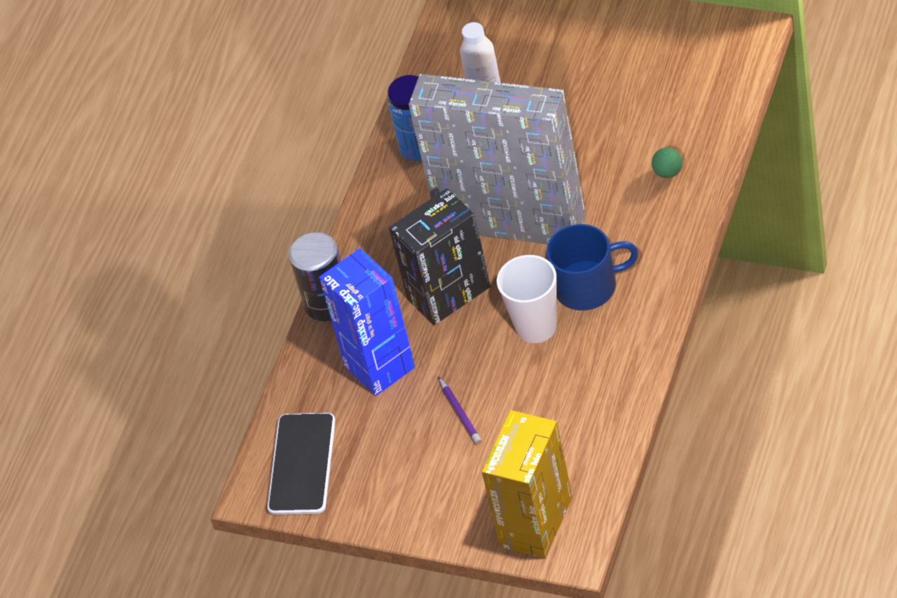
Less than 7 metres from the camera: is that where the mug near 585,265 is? yep
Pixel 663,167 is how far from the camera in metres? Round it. 4.7
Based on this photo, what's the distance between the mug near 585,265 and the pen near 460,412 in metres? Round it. 0.3
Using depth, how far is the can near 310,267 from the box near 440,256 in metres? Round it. 0.2
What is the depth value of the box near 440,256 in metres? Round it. 4.5
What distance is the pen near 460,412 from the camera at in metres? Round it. 4.5
